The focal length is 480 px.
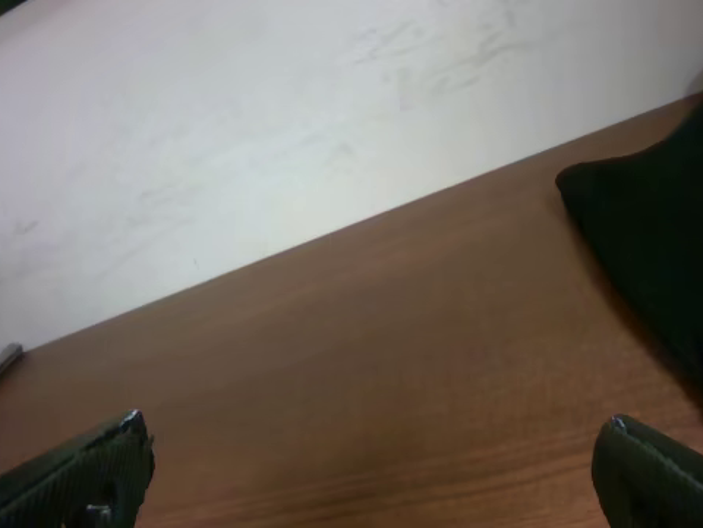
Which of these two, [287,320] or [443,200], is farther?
[443,200]

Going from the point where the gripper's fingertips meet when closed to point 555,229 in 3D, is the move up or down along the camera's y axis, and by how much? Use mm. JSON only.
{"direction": "up", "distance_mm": 66}

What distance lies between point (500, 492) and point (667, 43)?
523mm

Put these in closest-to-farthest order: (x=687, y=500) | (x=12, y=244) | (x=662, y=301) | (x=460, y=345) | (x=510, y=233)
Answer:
1. (x=687, y=500)
2. (x=662, y=301)
3. (x=460, y=345)
4. (x=510, y=233)
5. (x=12, y=244)

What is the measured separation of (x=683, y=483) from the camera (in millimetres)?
67

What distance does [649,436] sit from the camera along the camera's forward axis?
0.256 feet

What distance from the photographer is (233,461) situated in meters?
0.36

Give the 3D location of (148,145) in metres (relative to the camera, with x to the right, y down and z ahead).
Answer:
(-0.251, -0.146, 0.598)

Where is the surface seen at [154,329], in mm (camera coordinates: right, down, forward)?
(-256, 85, 629)

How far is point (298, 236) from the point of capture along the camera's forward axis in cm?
64.9

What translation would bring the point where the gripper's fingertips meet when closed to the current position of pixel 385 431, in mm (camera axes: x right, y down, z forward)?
(19, 78, 224)

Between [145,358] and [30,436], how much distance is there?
0.459 feet

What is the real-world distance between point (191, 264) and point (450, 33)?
453mm

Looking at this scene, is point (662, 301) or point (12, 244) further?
point (12, 244)

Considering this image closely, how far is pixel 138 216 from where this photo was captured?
2.128ft

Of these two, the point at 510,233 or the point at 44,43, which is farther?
the point at 44,43

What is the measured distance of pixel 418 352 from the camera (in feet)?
1.21

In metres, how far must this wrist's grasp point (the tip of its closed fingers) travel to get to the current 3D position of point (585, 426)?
0.21

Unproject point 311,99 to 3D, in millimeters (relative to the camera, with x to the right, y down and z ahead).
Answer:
(-46, -193, 556)

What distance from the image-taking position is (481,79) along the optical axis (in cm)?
53.6

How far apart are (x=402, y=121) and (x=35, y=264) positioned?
560 millimetres

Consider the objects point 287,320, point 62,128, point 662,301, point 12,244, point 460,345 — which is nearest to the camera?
point 662,301

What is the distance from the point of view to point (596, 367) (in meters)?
0.28

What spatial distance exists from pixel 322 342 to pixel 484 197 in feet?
0.83

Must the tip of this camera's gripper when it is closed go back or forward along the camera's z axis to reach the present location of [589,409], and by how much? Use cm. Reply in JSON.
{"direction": "forward", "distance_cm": 17.0}

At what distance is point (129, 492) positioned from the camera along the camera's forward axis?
0.290 feet

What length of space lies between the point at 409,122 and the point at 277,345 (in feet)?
0.99
